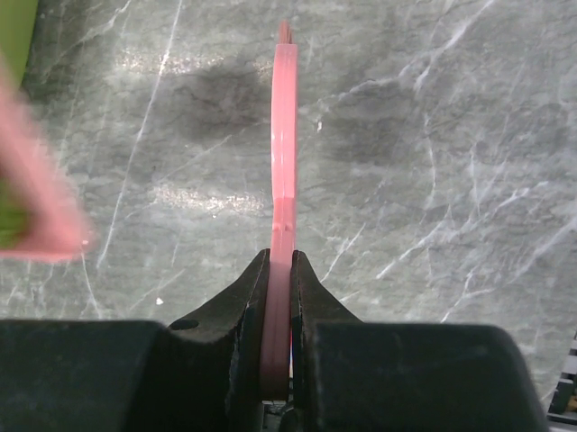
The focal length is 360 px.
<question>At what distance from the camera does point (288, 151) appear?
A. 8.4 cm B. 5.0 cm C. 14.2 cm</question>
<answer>C</answer>
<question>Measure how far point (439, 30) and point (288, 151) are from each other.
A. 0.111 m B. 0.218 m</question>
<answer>B</answer>
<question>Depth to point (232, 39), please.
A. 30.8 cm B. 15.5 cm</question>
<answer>A</answer>
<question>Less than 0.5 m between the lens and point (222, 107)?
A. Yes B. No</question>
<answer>A</answer>
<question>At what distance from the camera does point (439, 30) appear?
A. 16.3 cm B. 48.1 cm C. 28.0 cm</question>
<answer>C</answer>
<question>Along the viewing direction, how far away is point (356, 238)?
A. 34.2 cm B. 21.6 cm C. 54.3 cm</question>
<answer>A</answer>
